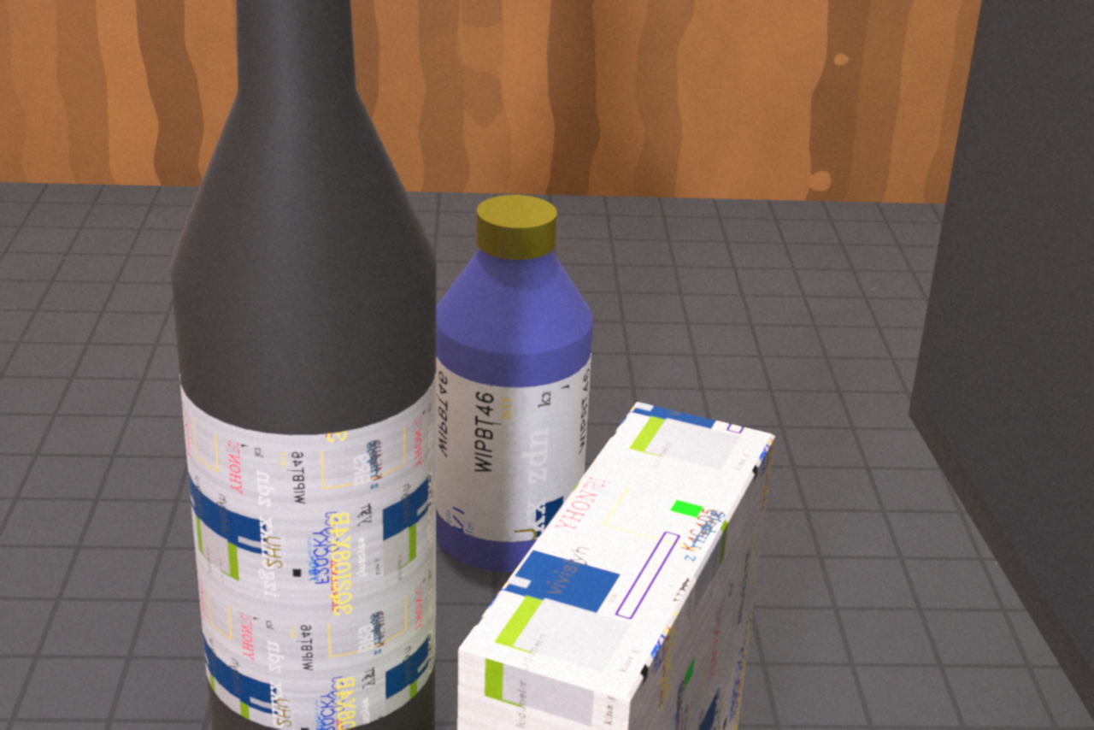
**Question:** Could you work out the distance between the bottle at (509, 388) and pixel (255, 7)? No need to be exact.
**Answer:** Roughly 221 millimetres.

**Question:** How far does the bottle at (509, 388) lie from the point of view of this shot? No need to be exact.
**Answer:** Roughly 592 millimetres.

**Question:** Depth of pixel (255, 7) from the viewer? No need to be exact.
**Answer:** Roughly 405 millimetres.

**Question:** Could you estimate how far pixel (584, 346) is from the camera? No need to be exact.
**Answer:** Roughly 602 millimetres.

